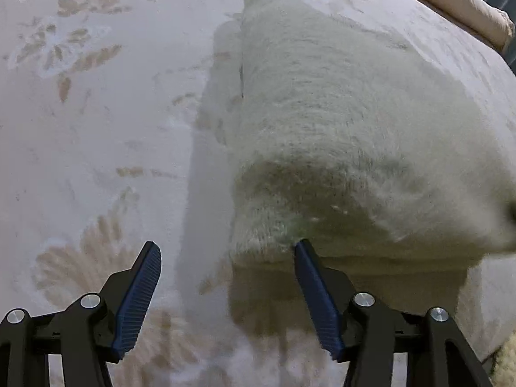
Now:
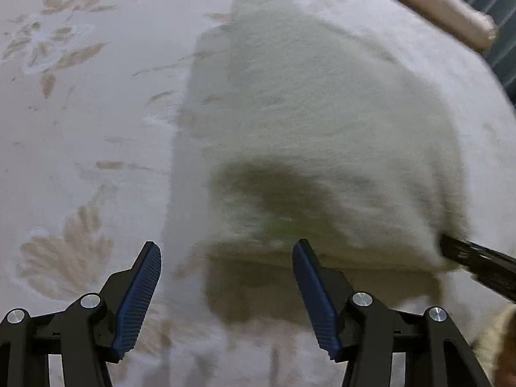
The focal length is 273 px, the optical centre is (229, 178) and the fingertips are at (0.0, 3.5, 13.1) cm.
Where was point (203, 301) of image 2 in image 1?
[231, 316]
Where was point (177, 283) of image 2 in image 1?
[203, 297]
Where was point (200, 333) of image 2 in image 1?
[226, 348]
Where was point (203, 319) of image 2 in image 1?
[230, 334]
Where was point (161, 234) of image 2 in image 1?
[182, 244]
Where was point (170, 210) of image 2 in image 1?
[192, 218]
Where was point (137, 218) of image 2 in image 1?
[158, 226]
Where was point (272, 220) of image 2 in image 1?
[298, 221]
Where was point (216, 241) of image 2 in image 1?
[242, 249]
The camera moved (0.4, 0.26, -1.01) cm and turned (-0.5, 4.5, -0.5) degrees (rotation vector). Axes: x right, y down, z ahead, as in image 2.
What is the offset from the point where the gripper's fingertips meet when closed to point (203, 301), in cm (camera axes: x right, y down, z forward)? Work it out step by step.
Same point in image 1: (231, 316)
Lens distortion: too large to triangulate
Depth by eye ~ 15.1 cm
Right of the camera ~ -1.5 cm
Down from the camera ~ 7.3 cm
Offset = (right, down, depth) - fingertips = (-1.5, 7.3, 15.1) - (0.0, 3.5, 13.1) = (-1.5, 3.8, 2.0) cm
Between the fingers? no
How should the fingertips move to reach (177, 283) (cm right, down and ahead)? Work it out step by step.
Same point in image 1: (203, 297)
Lens distortion: too large to triangulate
Depth by eye ~ 15.2 cm
Right of the camera ~ -3.1 cm
Down from the camera ~ 6.2 cm
Offset = (right, down, depth) - fingertips = (-3.1, 6.2, 15.2) - (0.0, 3.5, 13.1) = (-3.1, 2.7, 2.1) cm
Between the fingers? no
